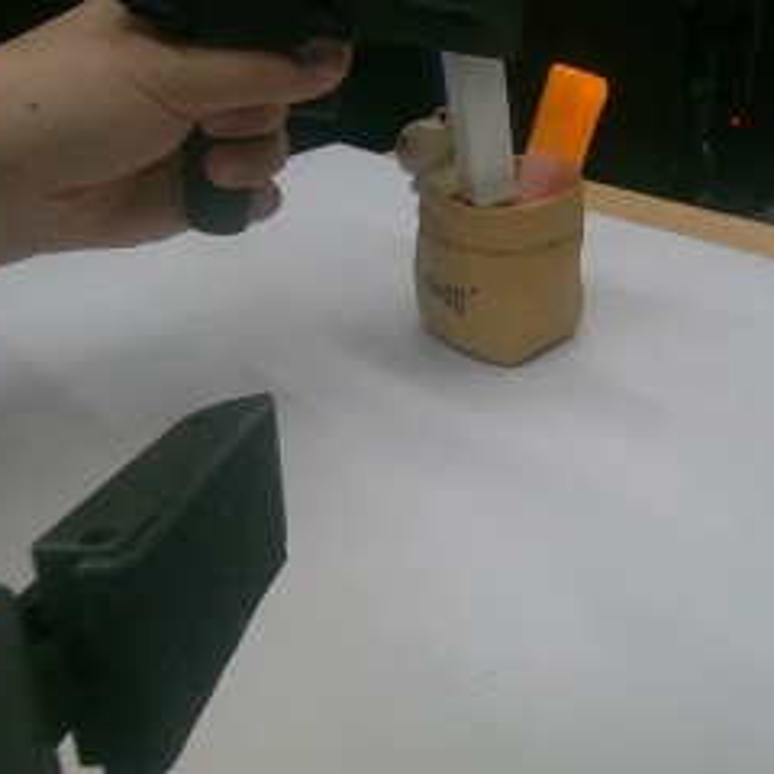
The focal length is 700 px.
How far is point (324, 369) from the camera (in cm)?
33.4
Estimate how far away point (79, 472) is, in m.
0.277
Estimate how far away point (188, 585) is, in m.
0.072
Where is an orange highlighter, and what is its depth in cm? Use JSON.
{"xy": [575, 88], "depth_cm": 27.6}
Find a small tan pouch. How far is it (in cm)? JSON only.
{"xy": [495, 266], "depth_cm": 30.1}
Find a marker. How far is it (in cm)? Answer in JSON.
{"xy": [475, 75], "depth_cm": 27.7}
